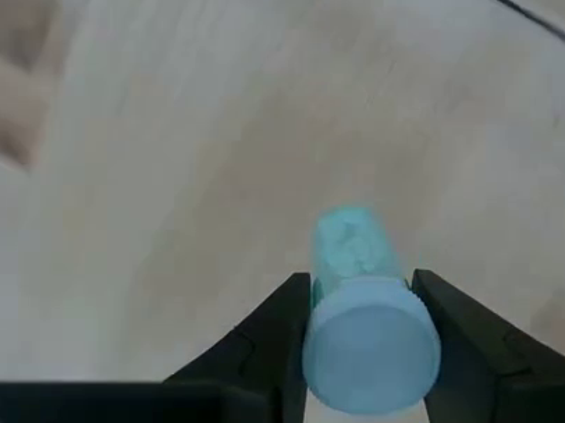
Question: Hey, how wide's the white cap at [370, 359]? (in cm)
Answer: Measured across, the white cap at [370, 359] comes to 2.4 cm.

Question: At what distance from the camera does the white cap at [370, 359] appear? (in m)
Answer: Seen from the camera, the white cap at [370, 359] lies at a depth of 0.081 m.

